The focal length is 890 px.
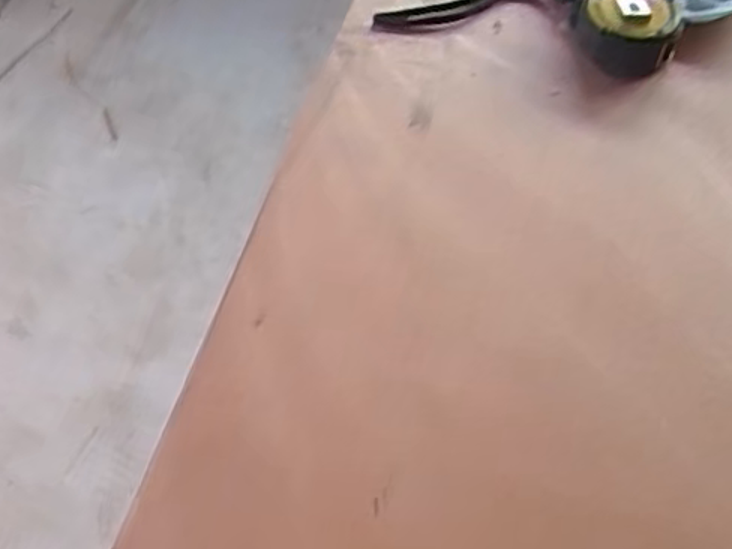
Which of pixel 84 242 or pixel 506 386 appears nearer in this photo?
pixel 506 386

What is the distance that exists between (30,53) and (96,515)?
154.2 cm

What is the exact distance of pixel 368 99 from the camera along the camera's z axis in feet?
2.052

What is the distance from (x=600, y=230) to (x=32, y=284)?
1347mm

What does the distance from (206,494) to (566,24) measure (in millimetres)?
432

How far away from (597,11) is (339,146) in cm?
21.2

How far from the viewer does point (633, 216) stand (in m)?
0.557

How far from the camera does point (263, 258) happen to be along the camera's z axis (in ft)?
1.682

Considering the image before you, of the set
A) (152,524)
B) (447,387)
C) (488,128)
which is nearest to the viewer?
(152,524)

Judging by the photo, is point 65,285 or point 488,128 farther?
point 65,285

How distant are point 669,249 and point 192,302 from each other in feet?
3.759

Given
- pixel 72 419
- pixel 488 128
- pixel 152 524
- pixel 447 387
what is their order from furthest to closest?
pixel 72 419
pixel 488 128
pixel 447 387
pixel 152 524

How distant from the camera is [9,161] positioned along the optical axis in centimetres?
185.1

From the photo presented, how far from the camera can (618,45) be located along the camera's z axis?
2.043ft

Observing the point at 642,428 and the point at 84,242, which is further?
the point at 84,242

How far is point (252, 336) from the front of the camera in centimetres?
49.0

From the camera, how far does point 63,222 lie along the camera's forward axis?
5.831 ft

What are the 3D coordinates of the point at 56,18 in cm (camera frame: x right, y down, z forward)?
(-84.4, -69.7, 240.2)

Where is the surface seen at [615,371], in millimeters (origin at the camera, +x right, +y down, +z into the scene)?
(137, 53, 489)

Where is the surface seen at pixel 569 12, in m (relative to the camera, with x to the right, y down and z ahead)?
(0.150, -0.194, 0.664)

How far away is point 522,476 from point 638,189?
218mm

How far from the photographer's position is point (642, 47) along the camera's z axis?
2.034ft

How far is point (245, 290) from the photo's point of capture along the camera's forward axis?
1.649 feet
